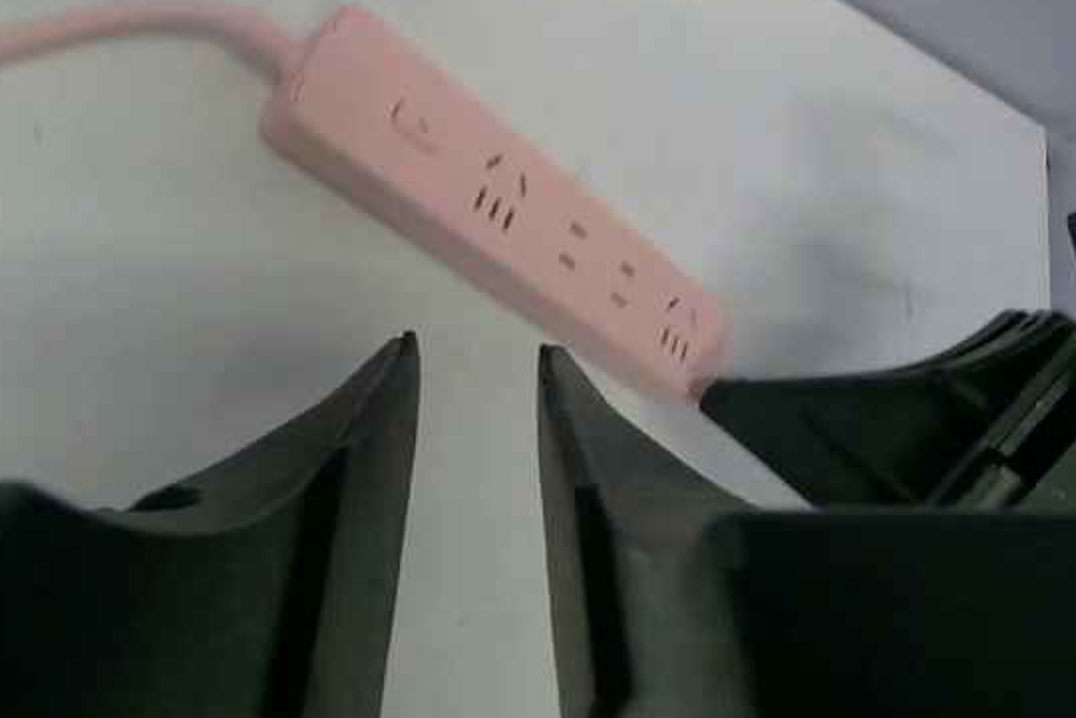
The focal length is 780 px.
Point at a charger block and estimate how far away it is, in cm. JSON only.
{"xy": [366, 116], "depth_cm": 23.3}
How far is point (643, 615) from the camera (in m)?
0.050
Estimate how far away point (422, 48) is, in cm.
27.5
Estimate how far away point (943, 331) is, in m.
0.511
